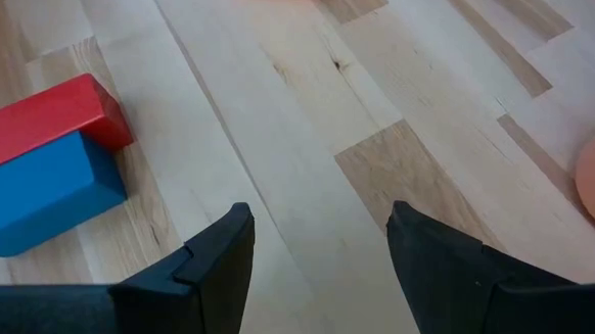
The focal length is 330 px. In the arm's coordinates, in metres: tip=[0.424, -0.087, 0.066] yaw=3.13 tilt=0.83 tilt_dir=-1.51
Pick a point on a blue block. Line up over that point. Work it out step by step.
Blue block: at (35, 200)
Spot straight below the gripper: (320, 254)
Offset right in the image ≈ -0.118 m
Offset up in the image ≈ 0.017 m
Image right, in the arm's axes = (cos(yaw), sin(yaw)) = (cos(3.13), sin(3.13)) = (-1.000, 0.012)
Image up, in the arm's axes = (-sin(yaw), cos(yaw)) = (-0.012, -1.000)
Move = offset right × image right + offset up × image up = -0.118 × (-1.000, 0.012) + 0.017 × (-0.012, -1.000) = (0.118, -0.018) m
New position = tip + move = (0.424, -0.087) + (0.118, -0.018) = (0.542, -0.105) m
Length of the move = √(0.118² + (-0.018)²) = 0.119 m
Lined up before the move (within 0.02 m)? 0.119 ≥ 0.02, so no
